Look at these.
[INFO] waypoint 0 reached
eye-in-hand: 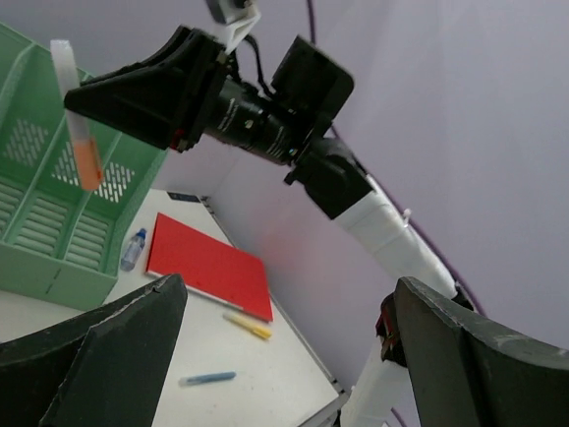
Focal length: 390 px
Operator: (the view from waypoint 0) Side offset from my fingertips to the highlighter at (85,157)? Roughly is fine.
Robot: The lateral move that lines the hand up with the highlighter at (85,157) is 7 inches left.
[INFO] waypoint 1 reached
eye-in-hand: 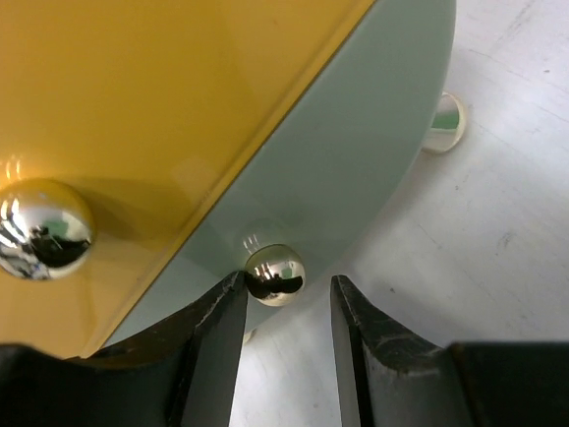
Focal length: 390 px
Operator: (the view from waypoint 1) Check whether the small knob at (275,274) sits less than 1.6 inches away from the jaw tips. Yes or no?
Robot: yes
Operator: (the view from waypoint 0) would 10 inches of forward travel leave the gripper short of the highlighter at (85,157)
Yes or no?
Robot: no
